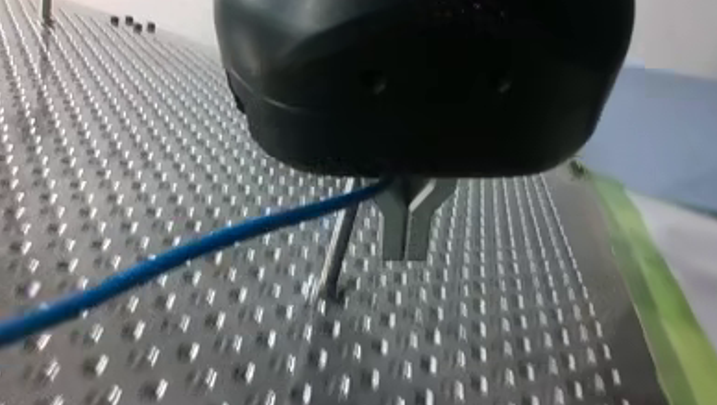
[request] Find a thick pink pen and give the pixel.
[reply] The camera can't see the thick pink pen from here.
[request] how far is pixel (632, 178) from pixel (163, 374) in real life
In mm, please.
[reply] Around 645 mm.
[request] Work out how far the post at (337, 252) is from the camera's viewpoint. In mm, please.
[reply] Somewhere near 239 mm.
[request] Check: pixel (466, 372) nearer than 100 mm to camera?
[reply] Nope
